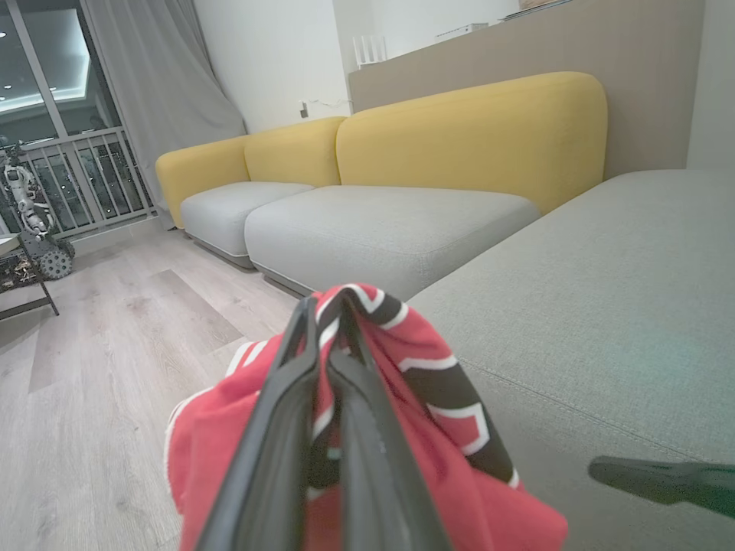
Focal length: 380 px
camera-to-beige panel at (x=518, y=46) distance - 1.39 m
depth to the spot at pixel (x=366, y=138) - 1.79 m
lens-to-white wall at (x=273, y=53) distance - 2.66 m
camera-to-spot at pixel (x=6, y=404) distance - 1.16 m
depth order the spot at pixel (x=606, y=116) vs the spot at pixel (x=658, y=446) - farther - the spot at pixel (x=606, y=116)
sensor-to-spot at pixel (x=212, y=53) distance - 3.36 m
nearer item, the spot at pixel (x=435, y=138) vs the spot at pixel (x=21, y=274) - the spot at pixel (x=435, y=138)
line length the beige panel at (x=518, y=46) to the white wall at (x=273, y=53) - 1.96 m
